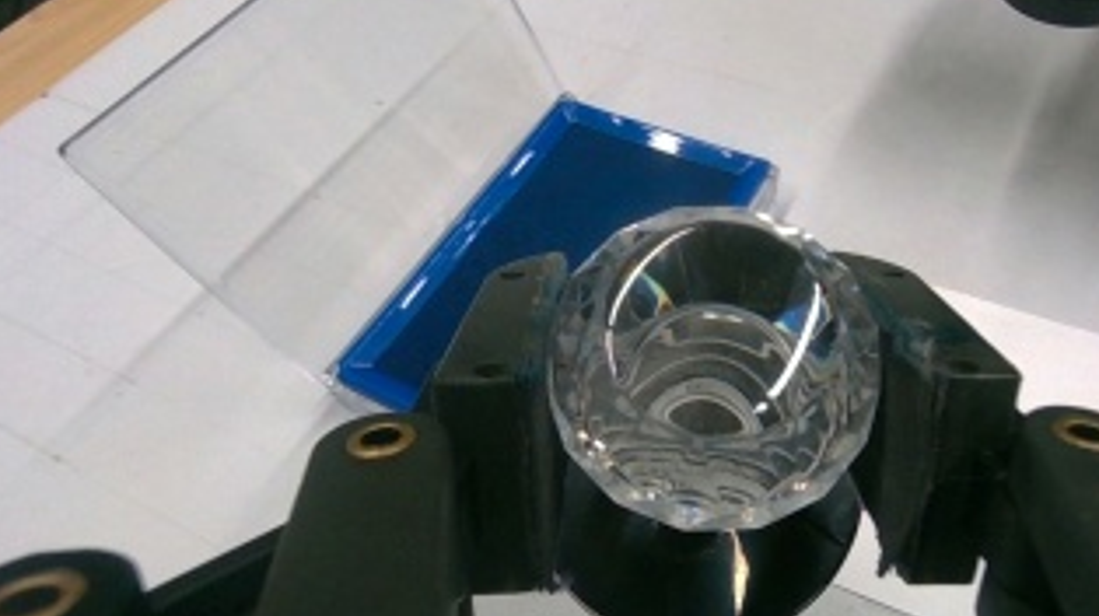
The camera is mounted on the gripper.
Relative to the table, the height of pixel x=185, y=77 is 9 cm.
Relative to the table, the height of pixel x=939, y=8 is 0 cm.
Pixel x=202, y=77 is 9 cm above the table.
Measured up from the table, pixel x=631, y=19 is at 0 cm.
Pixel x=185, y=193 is 7 cm above the table.
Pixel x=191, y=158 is 7 cm above the table.
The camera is 20 cm above the table.
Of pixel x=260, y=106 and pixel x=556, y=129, pixel x=260, y=106 is higher.
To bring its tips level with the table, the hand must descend 11 cm.
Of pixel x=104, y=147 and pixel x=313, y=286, pixel x=104, y=147 is higher.
